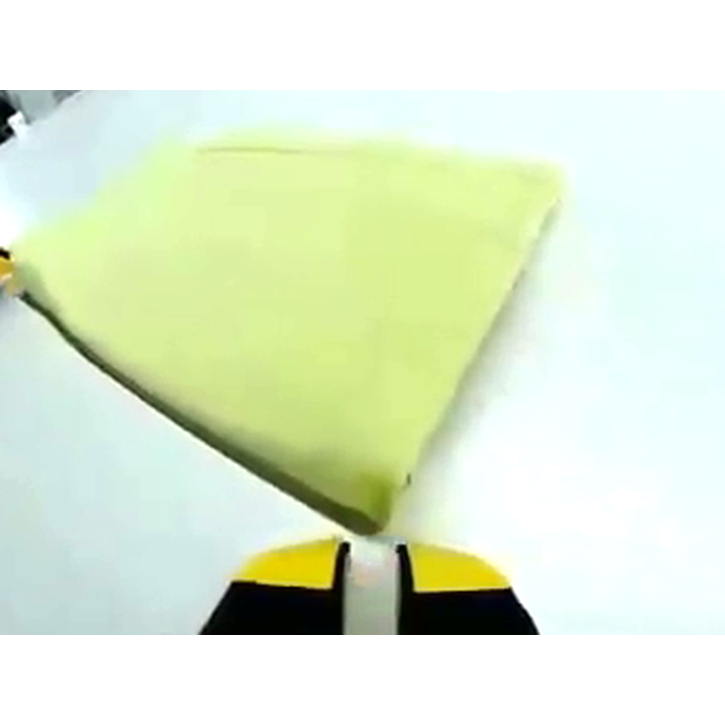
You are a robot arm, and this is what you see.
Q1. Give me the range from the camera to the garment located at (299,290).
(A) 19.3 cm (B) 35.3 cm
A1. (A)

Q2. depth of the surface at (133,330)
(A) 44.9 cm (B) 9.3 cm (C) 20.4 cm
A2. (C)

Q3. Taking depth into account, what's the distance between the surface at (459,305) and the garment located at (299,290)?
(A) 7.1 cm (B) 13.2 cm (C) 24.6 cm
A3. (A)

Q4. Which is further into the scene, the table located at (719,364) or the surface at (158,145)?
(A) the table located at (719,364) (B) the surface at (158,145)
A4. (B)

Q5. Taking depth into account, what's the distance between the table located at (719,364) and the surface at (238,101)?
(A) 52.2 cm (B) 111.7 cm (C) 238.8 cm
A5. (A)

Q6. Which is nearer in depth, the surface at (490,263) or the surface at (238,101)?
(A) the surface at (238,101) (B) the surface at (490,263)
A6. (B)

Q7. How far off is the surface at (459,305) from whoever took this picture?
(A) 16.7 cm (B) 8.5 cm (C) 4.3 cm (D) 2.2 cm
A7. (A)

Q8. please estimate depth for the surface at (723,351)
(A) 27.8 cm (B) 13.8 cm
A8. (B)

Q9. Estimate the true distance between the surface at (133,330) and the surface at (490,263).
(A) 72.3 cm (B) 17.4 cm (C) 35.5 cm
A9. (B)

